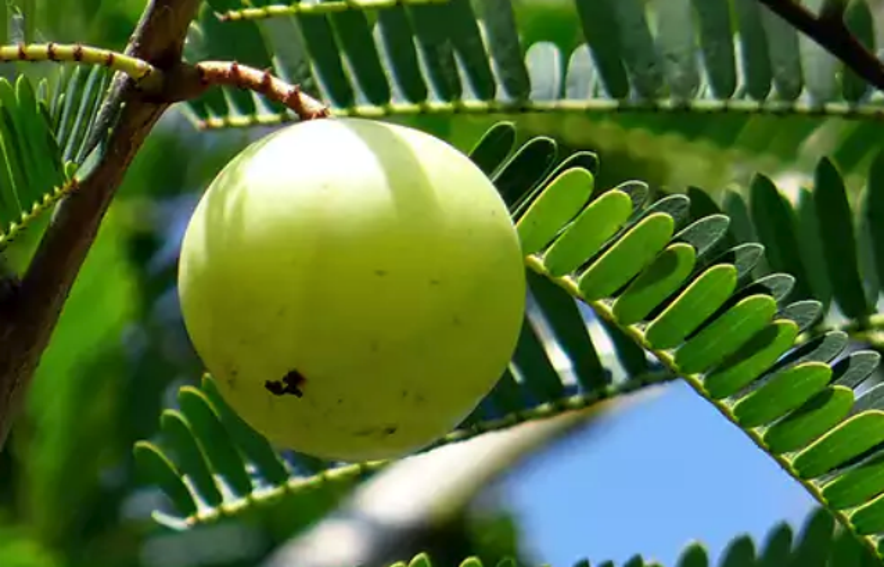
Q1. how far apart the pale green fruit at 354,287 and the fruit stem at 262,86
Give it in millimetres. Leave out the unit.
A1. 28

Q2. What's the actual width across the green leaflet at 838,240 in millimetres? Leave out the unit.
A2. 4

Q3. I'm about to grab the pale green fruit at 354,287. How wide is it in millimetres? Leave out the unit.
A3. 27

